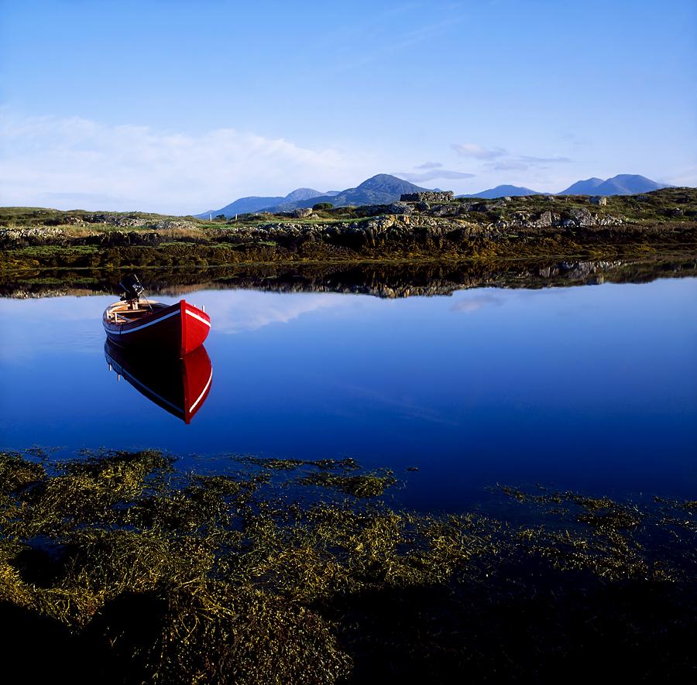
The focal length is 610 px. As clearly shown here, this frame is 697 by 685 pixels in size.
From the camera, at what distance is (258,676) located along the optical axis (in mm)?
5148

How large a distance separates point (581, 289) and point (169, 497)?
31.9 meters

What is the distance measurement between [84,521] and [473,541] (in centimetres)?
565

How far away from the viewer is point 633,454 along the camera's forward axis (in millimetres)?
11125

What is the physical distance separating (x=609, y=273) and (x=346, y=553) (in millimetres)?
41643

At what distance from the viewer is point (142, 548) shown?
7.79 meters

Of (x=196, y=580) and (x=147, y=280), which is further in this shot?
(x=147, y=280)

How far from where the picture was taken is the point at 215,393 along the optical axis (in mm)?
16219

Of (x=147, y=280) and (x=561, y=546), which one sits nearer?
(x=561, y=546)

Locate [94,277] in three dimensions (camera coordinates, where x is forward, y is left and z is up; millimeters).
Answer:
(46062, 19242, 4935)

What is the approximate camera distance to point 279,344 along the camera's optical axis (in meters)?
22.4

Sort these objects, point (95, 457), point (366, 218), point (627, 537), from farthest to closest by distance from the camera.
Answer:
point (366, 218) → point (95, 457) → point (627, 537)

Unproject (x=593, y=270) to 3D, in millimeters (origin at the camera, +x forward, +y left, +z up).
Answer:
(46688, -18848, 5538)

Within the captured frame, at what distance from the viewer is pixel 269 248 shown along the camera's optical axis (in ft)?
196

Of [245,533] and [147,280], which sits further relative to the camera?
[147,280]

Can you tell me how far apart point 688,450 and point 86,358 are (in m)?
18.2

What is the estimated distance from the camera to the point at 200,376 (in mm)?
17859

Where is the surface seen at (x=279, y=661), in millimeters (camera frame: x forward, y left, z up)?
(5352, 611, -2812)

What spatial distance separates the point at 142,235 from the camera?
6359cm

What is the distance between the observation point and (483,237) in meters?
63.9

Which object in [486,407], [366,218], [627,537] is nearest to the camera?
[627,537]

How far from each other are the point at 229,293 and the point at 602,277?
83.1ft

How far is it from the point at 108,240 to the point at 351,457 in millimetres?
57720
